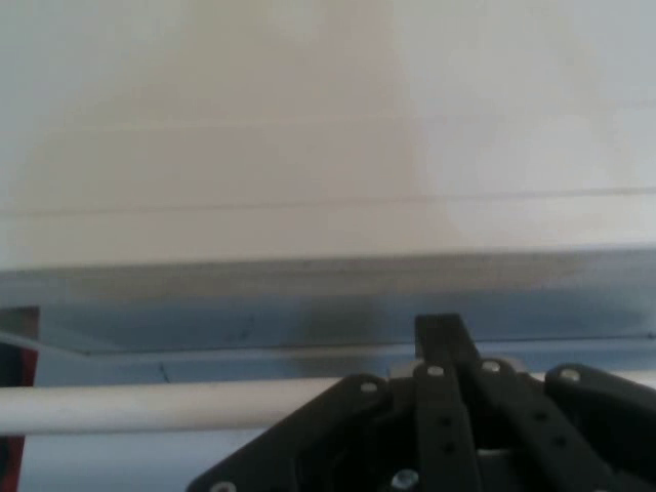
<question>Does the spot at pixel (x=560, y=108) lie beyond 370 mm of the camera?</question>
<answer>No</answer>
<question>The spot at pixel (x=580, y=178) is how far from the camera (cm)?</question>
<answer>22.3 cm.</answer>
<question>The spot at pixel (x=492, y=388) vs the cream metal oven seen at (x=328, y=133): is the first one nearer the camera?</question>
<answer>Yes</answer>
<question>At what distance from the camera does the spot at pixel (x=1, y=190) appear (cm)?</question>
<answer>Estimated at 23.1 cm.</answer>
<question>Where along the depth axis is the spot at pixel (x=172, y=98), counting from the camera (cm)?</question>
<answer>Looks like 23.9 cm.</answer>
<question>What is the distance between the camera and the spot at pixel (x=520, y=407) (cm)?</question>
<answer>Looks like 11.6 cm.</answer>
